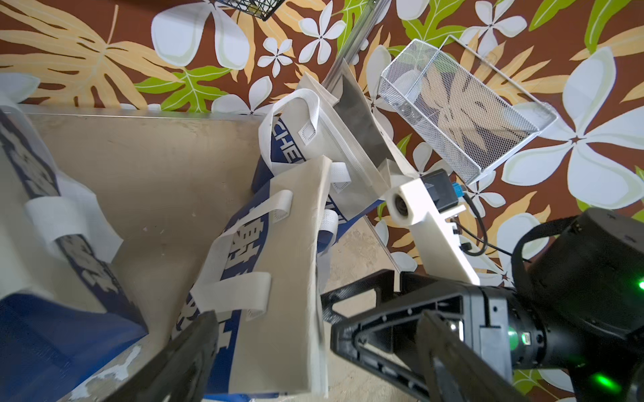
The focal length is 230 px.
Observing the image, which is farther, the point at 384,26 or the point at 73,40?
the point at 384,26

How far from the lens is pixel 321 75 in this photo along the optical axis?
27.31 inches

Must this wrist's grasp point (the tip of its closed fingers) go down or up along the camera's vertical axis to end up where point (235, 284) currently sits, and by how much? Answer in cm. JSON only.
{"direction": "down", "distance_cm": 2.1}

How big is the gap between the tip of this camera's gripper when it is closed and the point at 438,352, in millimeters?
45

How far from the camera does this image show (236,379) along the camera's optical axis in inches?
5.87

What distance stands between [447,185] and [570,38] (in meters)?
0.431

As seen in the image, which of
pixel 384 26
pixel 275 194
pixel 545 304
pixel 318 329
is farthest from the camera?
pixel 384 26

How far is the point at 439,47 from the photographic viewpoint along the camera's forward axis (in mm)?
503

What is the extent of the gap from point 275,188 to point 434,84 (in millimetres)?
473

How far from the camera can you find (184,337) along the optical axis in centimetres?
7.7

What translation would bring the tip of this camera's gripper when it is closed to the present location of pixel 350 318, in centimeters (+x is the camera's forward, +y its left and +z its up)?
(4.2, -1.8, -1.9)

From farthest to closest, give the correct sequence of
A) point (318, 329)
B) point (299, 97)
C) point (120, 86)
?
point (120, 86) → point (299, 97) → point (318, 329)

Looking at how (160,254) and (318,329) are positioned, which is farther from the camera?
(160,254)

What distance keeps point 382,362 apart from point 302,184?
157 millimetres

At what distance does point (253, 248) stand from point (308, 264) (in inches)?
3.28

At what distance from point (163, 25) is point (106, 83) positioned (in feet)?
0.492

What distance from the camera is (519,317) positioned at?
0.157 m

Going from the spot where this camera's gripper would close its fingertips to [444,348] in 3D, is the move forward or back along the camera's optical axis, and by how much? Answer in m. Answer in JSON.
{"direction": "back", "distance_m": 0.020}

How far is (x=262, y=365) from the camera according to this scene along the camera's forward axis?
0.143 metres

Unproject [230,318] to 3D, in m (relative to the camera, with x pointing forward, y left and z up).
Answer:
(0.182, 0.072, -0.092)

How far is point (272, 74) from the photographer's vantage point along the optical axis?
597 millimetres

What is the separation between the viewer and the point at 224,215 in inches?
16.99

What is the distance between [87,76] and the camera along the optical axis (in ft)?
1.289

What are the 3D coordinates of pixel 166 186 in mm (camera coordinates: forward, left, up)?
(404, 273, 18)

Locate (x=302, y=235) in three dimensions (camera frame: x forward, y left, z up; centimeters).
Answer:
(18.7, 1.4, -3.0)

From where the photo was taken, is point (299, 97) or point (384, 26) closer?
point (299, 97)

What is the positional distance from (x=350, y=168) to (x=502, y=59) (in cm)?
39.3
